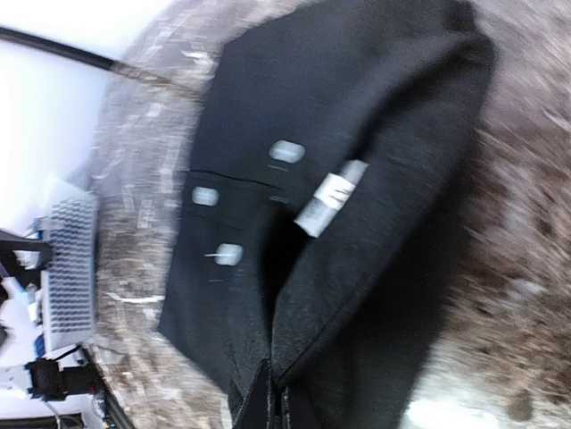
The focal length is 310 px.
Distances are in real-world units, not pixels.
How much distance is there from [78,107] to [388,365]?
33.90 inches

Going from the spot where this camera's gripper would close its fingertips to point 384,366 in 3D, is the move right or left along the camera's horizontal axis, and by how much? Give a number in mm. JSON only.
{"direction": "right", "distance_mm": 51}

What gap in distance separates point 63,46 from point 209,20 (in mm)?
587

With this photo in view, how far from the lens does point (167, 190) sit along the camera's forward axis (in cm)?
31.5

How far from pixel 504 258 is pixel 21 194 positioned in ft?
2.79

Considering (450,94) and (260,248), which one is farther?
(260,248)

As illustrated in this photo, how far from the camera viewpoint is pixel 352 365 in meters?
0.13

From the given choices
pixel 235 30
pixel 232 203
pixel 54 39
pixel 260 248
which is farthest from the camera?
pixel 54 39

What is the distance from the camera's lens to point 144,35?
50.1 cm

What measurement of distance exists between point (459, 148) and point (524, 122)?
0.123 feet

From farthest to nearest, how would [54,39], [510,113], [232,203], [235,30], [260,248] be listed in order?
[54,39] → [235,30] → [232,203] → [260,248] → [510,113]

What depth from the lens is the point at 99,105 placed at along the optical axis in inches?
27.58

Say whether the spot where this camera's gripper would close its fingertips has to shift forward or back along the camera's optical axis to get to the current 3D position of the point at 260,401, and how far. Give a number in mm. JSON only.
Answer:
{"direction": "back", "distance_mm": 25}

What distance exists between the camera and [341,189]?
13.3 cm

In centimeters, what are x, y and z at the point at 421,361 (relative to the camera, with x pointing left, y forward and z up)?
(-6.9, 12.5, -7.0)

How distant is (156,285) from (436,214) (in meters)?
0.29

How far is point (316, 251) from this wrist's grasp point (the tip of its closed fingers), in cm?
5.6

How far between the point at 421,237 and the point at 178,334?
0.643ft

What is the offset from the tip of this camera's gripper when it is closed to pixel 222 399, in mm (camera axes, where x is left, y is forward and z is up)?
(46, 126, -100)

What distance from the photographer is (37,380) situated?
0.39 meters

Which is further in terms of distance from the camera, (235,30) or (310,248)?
(235,30)

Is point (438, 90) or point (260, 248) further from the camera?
point (260, 248)

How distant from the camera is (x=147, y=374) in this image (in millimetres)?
317

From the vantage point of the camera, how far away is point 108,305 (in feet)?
1.42

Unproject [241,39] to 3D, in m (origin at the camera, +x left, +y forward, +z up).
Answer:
(0.028, 0.206, 0.133)

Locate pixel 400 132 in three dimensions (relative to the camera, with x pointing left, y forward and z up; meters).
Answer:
(-0.052, 0.121, 0.035)

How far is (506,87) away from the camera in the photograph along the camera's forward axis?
110mm
